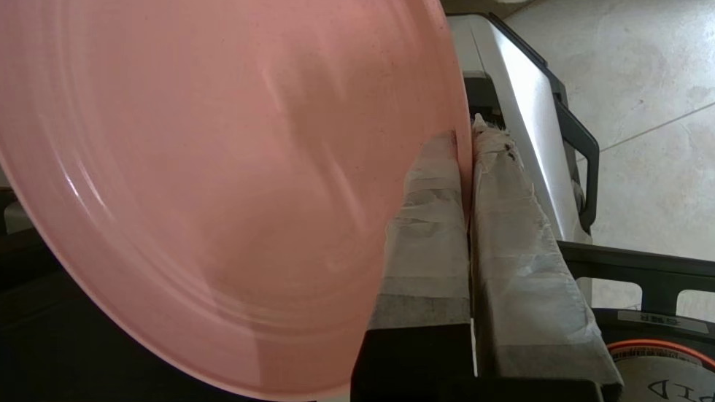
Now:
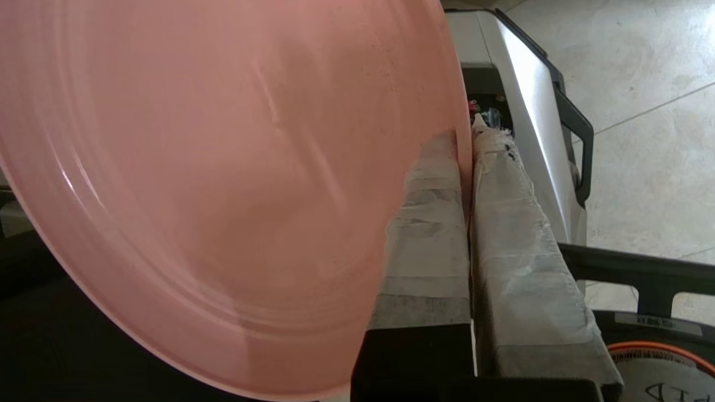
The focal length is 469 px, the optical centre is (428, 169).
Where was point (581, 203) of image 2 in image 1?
[586, 228]
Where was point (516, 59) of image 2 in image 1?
[512, 69]
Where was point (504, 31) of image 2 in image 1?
[499, 38]
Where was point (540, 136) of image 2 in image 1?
[539, 152]
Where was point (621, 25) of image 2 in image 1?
[630, 32]
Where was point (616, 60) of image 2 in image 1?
[624, 70]
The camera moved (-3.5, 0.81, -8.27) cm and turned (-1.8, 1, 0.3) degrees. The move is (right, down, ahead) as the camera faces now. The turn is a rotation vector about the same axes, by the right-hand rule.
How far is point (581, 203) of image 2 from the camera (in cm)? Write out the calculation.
Match in image 1: (586, 228)
Lens distortion: small
Without the rotation = (586, 228) rotated by (1.8, -1, -0.3) degrees = (577, 212)
Shift in y = 212 - 203 = 9 px, too small to triangulate
Depth ≈ 87.1 cm
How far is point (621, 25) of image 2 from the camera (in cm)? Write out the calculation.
Match in image 1: (630, 32)
Lens distortion: small
Without the rotation = (630, 32) rotated by (1.8, -1, -0.3) degrees = (622, 16)
Shift in y = 16 - 25 = -9 px, too small to triangulate
Depth ≈ 95.3 cm
